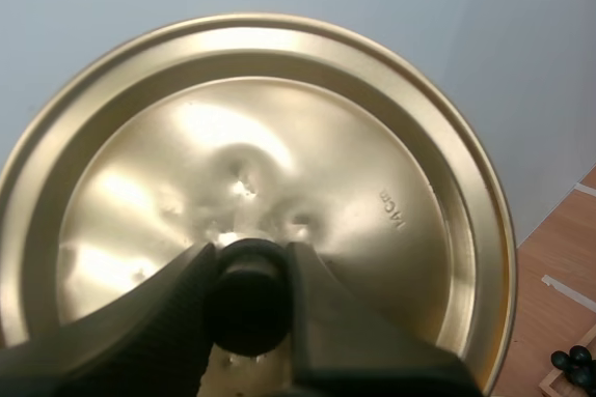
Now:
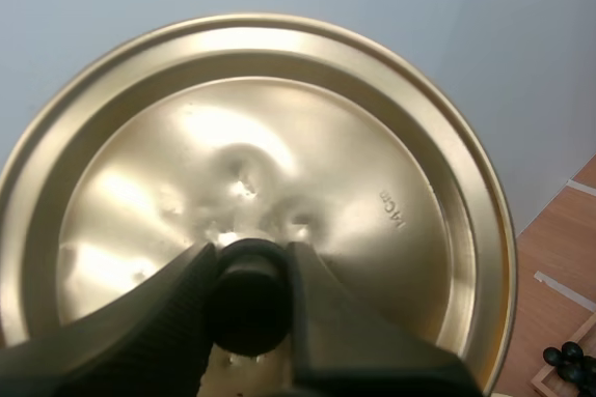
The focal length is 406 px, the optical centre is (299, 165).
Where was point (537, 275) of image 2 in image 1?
[544, 278]
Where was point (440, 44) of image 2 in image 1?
[446, 48]
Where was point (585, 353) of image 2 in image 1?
[593, 358]
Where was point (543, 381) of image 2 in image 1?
[551, 386]
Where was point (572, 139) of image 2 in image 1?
[579, 142]
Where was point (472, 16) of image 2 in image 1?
[478, 20]
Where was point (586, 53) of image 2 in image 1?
[592, 56]
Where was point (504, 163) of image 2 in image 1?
[510, 166]
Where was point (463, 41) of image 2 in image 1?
[468, 46]
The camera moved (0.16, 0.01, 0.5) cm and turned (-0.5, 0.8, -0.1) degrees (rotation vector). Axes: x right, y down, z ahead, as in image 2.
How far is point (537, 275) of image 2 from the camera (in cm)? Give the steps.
In image 1: (544, 278)
Lens distortion: small
Corrected for the turn = (544, 278) rotated by (0.5, -0.8, 0.1) degrees = (536, 274)
Disparity in x = 536 − 537 = -1 px, too small to triangulate
Estimated depth ≈ 57.5 cm
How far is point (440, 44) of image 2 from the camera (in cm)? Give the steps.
In image 1: (446, 48)
Lens distortion: small
Corrected for the turn = (446, 48) rotated by (0.5, -0.8, 0.1) degrees = (440, 45)
Disparity in y = 45 − 44 = 1 px, too small to triangulate
Estimated depth ≈ 43.6 cm
